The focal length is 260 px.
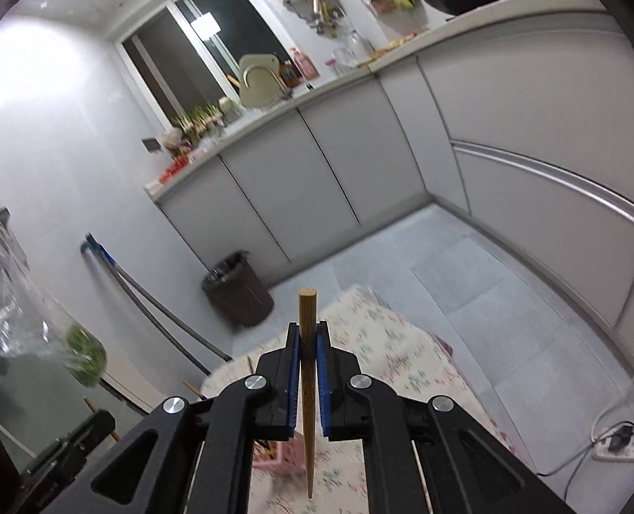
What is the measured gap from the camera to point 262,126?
104.1 centimetres

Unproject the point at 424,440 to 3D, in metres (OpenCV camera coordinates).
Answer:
(0.033, 0.054, 0.060)

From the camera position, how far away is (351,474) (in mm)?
298

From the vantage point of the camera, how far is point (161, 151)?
4.492 ft

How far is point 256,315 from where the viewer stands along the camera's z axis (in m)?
1.207

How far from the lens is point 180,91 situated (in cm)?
143.5

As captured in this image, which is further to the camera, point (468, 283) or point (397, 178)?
point (397, 178)

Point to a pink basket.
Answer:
(276,457)

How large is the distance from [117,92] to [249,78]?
921 millimetres

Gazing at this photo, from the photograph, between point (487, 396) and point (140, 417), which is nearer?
point (140, 417)

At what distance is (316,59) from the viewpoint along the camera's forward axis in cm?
134.1

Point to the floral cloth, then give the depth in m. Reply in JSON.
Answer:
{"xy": [398, 361], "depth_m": 0.432}

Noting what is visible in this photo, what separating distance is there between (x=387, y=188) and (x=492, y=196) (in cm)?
59.9

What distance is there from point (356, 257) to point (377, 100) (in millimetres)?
771

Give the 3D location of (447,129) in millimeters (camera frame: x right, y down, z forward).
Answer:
(456, -450, 760)

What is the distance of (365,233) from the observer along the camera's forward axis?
1354mm

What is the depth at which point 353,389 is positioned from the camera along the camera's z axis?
7.4 centimetres

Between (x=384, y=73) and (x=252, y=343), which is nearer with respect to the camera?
(x=384, y=73)

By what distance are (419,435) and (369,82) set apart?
1279mm
